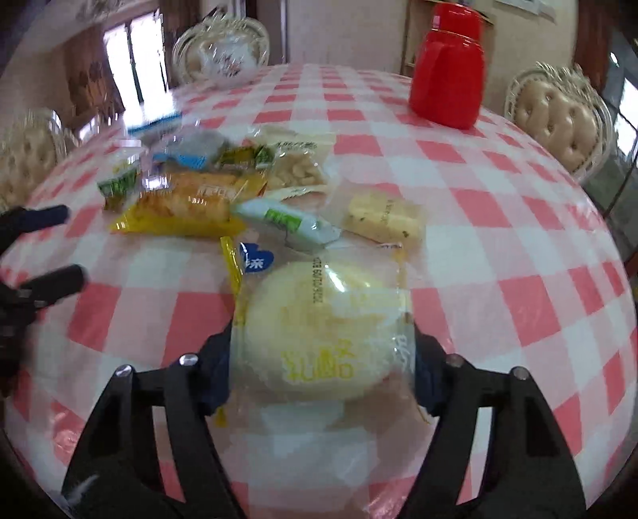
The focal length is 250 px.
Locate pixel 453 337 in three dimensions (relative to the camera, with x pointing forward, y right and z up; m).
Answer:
(0.124, 0.078, -0.050)

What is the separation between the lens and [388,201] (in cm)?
16.7

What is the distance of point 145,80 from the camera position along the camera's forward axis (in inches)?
111.34

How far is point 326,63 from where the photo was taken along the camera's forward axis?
113.8 cm

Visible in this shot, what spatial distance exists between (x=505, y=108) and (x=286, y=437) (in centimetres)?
124.4

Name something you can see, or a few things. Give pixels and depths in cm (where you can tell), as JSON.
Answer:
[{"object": "square cake", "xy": [383, 218], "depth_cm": 15.9}, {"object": "clear wrapper", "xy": [323, 331]}]

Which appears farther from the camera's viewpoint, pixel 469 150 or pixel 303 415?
pixel 469 150

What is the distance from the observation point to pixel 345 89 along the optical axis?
449mm

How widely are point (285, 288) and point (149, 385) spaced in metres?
0.066

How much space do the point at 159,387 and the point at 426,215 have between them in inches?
8.15

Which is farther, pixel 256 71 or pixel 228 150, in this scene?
pixel 256 71

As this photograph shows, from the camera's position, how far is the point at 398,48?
76.2 cm

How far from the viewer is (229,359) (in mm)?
83

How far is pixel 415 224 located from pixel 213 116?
1.275 feet

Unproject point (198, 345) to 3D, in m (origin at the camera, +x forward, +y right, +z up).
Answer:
(0.120, -0.070, -0.053)

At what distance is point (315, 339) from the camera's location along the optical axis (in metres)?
0.083

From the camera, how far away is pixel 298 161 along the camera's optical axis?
0.633ft

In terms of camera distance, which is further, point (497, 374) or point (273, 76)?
point (273, 76)
